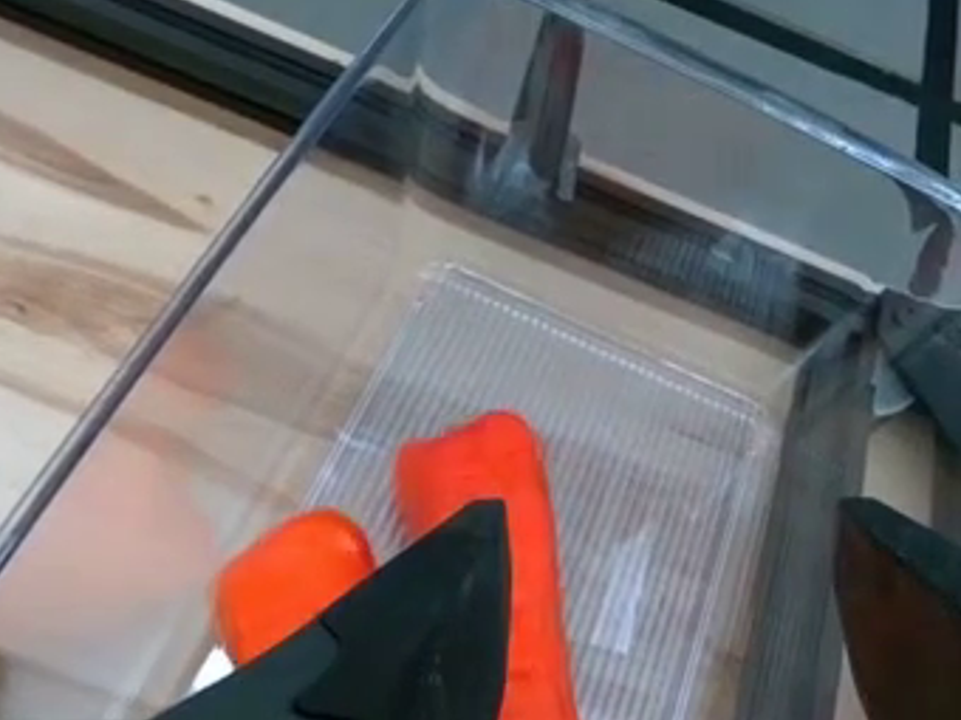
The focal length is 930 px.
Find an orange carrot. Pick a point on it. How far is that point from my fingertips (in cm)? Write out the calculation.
Where the fingertips would meet: pixel (676, 543), depth ≈ 10.9 cm
Orange carrot: pixel (309, 560), depth ≈ 19.8 cm
Forward = object depth − fingertip depth = 19.8 − 10.9 = 8.9 cm
Right of the fingertips ≈ -7.0 cm
Down from the fingertips ≈ 1.9 cm
Distance = √(forward² + right² + down²) = √(8.9² + (-7.0)² + 1.9²) = 11.5 cm
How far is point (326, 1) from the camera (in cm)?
146.5
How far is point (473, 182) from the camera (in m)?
0.29
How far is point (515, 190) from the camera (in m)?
0.30
